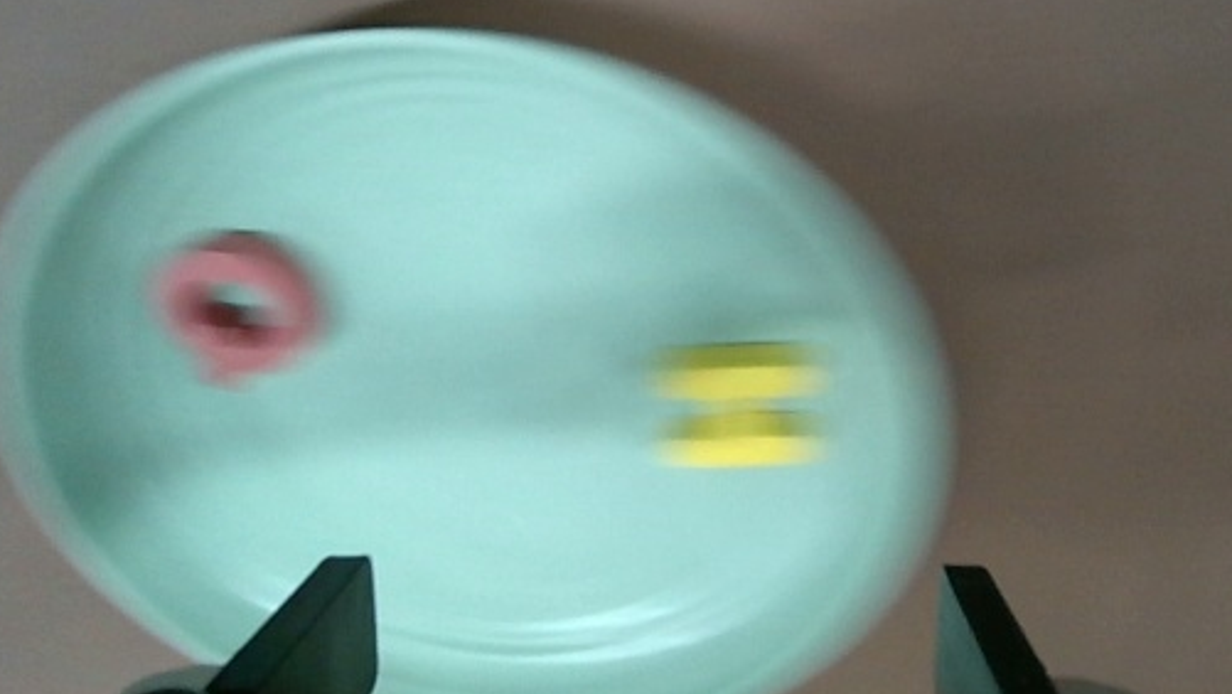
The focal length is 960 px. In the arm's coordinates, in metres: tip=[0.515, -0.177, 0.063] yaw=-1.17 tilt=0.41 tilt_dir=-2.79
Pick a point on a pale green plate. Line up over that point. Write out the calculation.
Pale green plate: pixel (625, 547)
Spot straight below the gripper: (677, 384)
Offset right in the picture ≈ -0.016 m
Offset up in the picture ≈ -0.054 m
Picture right, in the arm's axes = (cos(yaw), sin(yaw)) = (cos(-1.17), sin(-1.17)) = (0.390, -0.921)
Picture up, in the arm's axes = (-sin(yaw), cos(yaw)) = (0.921, 0.390)
Move = offset right · picture right + offset up · picture up = -0.016 · (0.390, -0.921) + (-0.054) · (0.921, 0.390) = (-0.056, -0.006) m
Goal = tip + move = (0.515, -0.177) + (-0.056, -0.006) = (0.459, -0.183) m
Distance to move = √((-0.056)² + (-0.006)²) = 0.056 m
Already lined up (within 0.02 m)? 0.056 ≥ 0.02, so no
